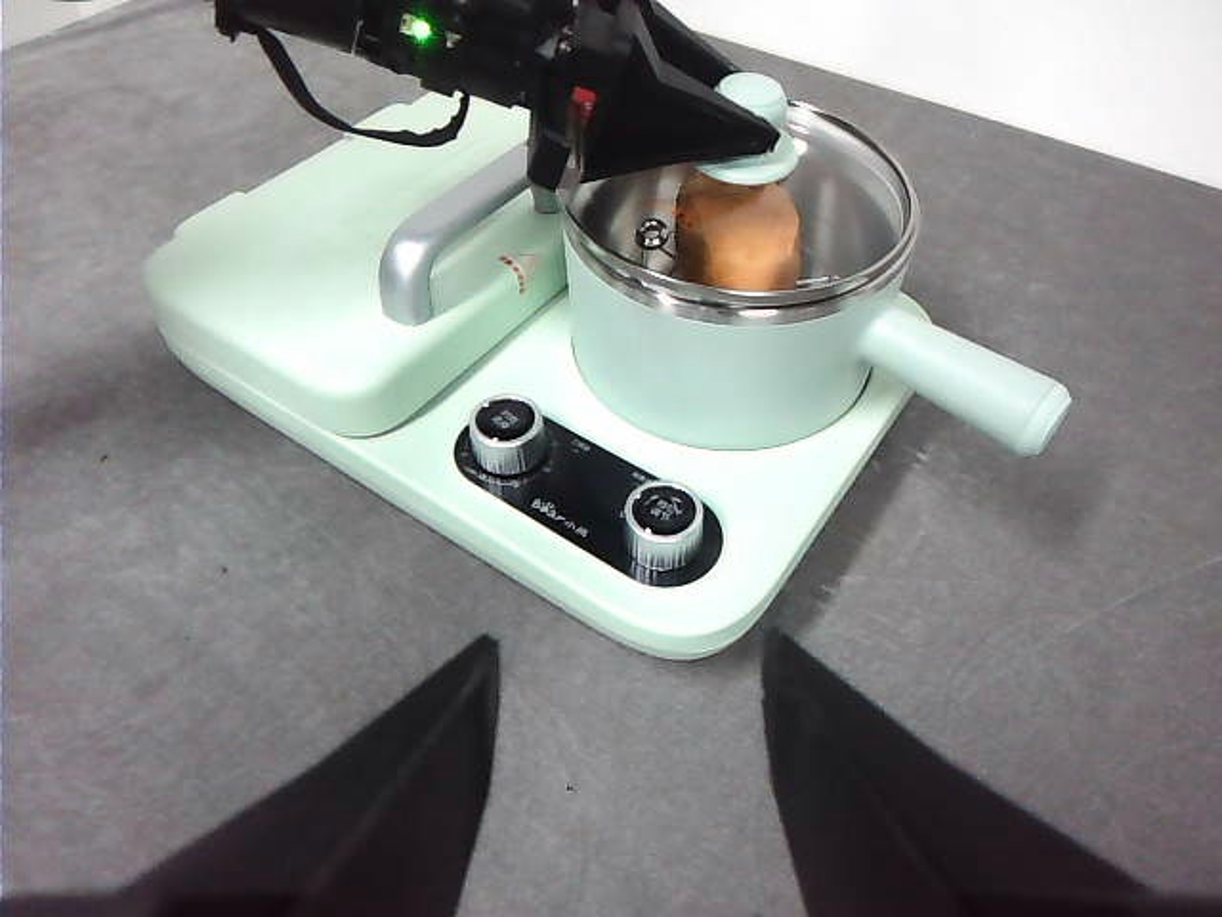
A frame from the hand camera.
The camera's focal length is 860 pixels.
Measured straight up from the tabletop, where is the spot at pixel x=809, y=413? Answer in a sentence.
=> Measured up from the tabletop, the spot at pixel x=809, y=413 is at 0.071 metres.
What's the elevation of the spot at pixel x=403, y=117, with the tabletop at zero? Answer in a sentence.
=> Measured up from the tabletop, the spot at pixel x=403, y=117 is at 0.084 metres.
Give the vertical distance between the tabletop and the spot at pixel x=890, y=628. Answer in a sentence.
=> Relative to the tabletop, the height of the spot at pixel x=890, y=628 is 0.000 metres.
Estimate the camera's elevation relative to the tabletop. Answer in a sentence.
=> The lens's height over the tabletop is 0.355 metres.
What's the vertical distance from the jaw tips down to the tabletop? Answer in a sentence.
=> The tool tip's height over the tabletop is 0.242 metres.
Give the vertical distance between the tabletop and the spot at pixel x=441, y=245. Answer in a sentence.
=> Measured up from the tabletop, the spot at pixel x=441, y=245 is at 0.117 metres.
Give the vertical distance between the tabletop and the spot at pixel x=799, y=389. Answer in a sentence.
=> Relative to the tabletop, the height of the spot at pixel x=799, y=389 is 0.089 metres.
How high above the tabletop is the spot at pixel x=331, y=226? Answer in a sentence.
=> Relative to the tabletop, the height of the spot at pixel x=331, y=226 is 0.086 metres.
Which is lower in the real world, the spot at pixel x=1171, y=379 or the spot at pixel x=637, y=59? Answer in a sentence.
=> Of the spot at pixel x=1171, y=379 and the spot at pixel x=637, y=59, the spot at pixel x=1171, y=379 is lower.
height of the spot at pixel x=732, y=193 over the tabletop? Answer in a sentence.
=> Measured up from the tabletop, the spot at pixel x=732, y=193 is at 0.148 metres.
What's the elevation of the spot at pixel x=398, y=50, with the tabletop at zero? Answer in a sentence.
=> The spot at pixel x=398, y=50 is 0.208 metres above the tabletop.
